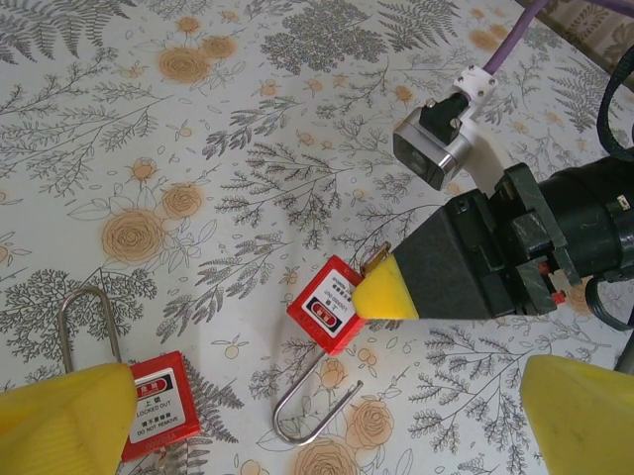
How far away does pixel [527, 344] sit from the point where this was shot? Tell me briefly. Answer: The camera sees pixel [527, 344] at a depth of 11.6 inches.
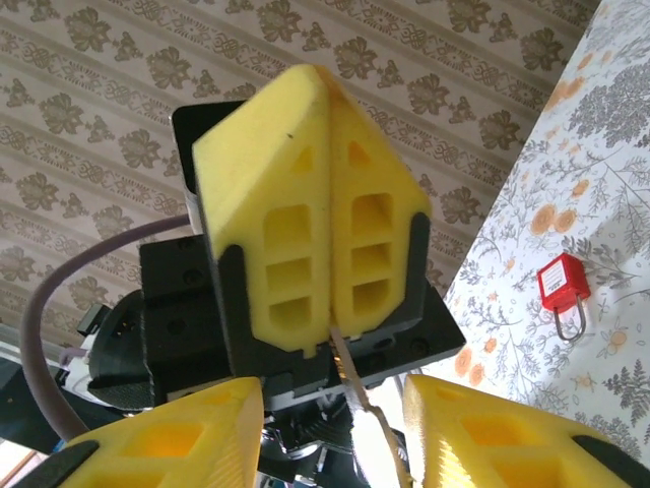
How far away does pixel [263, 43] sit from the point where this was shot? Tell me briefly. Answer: The camera sees pixel [263, 43] at a depth of 25.1 inches.
